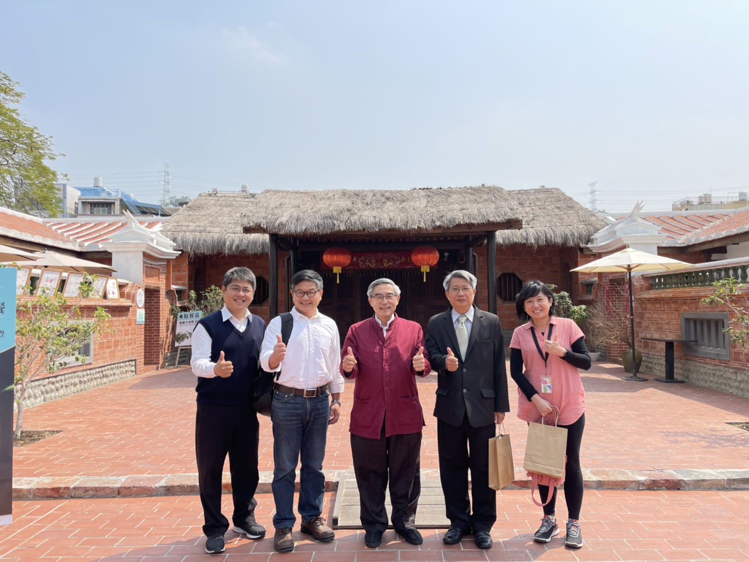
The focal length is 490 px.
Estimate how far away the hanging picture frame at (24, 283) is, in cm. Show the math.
Opposite edges: (24, 267), (21, 295)
Actual span: about 38.1 cm
Apparent span = sqrt((24 - 21)^2 + (295 - 267)^2) = 28 px
Depth = focal length * actual span / apparent span = 490 * 38.1 / 28 = 666.8 cm
